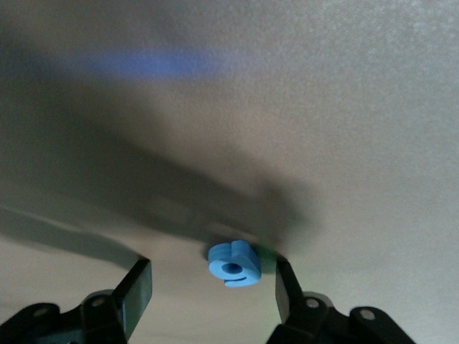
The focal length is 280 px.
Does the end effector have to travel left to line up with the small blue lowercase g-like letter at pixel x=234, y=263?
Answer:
no
